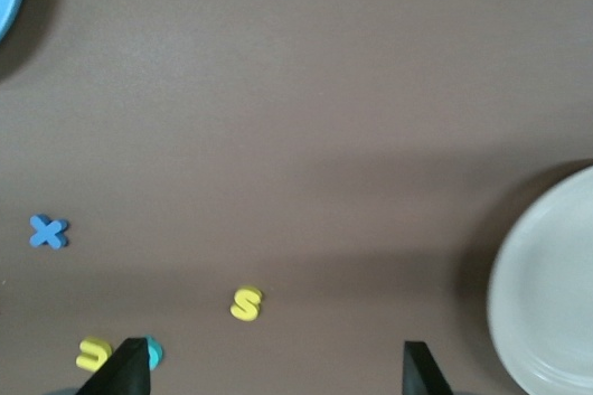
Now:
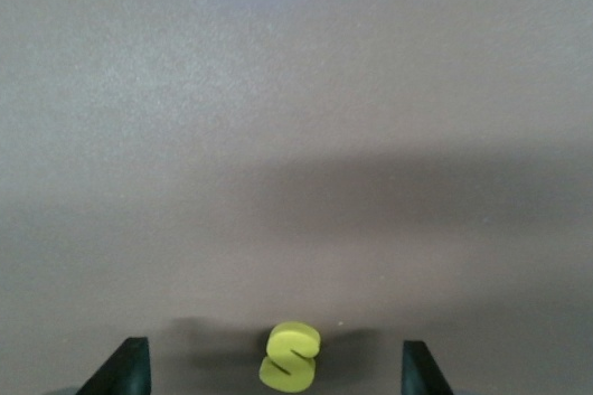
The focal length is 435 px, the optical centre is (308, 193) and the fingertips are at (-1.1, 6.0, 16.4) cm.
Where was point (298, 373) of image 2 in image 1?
[249, 310]
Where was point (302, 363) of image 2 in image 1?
[252, 306]
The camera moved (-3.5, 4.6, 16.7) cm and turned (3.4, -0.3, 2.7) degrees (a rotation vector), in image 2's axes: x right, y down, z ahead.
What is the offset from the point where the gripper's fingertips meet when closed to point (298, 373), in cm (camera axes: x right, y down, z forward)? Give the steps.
In image 1: (249, 310)
Lens distortion: small
With the camera's turn undone = (249, 310) rotated by (-3.4, 0.3, -2.7) degrees = (257, 341)
Shift in x = 257 - 298 = -41 px
Pixels from centre = 257 - 308 = -51 px
Depth = (focal length * move right - pixels from centre * move ahead) / shift = (435 * (-3.5) - (-51) * 16.7) / (-41) = (-1522.5 - (-851.7)) / (-41) = -670.8 / (-41) = 16.4 cm
Right of the camera = (x - centre x) * depth / focal length = (298 - 308) * 16.4 / 435 = -0.4 cm
Down from the camera = (y - centre y) * depth / focal length = (373 - 193) * 16.4 / 435 = 6.8 cm
Offset = (right, down, depth) - fingertips = (-0.4, 6.8, 16.4) - (-1.1, 6.0, 16.4) = (0.7, 0.8, 0.0) cm
If I closed now, would that point be between the fingertips? yes
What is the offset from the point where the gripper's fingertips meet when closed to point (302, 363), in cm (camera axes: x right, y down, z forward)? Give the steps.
In image 1: (252, 306)
Lens distortion: small
With the camera's turn undone = (252, 306) rotated by (-3.4, 0.3, -2.7) degrees = (259, 336)
Shift in x = 259 - 302 = -43 px
Pixels from centre = 259 - 308 = -49 px
Depth = (focal length * move right - pixels from centre * move ahead) / shift = (435 * (-3.5) - (-49) * 16.7) / (-43) = (-1522.5 - (-818.3)) / (-43) = -704.2 / (-43) = 16.4 cm
Right of the camera = (x - centre x) * depth / focal length = (302 - 308) * 16.4 / 435 = -0.2 cm
Down from the camera = (y - centre y) * depth / focal length = (363 - 193) * 16.4 / 435 = 6.4 cm
Offset = (right, down, depth) - fingertips = (-0.2, 6.4, 16.4) - (-1.1, 6.0, 16.4) = (0.9, 0.4, 0.0) cm
If I closed now, would that point be between the fingertips? yes
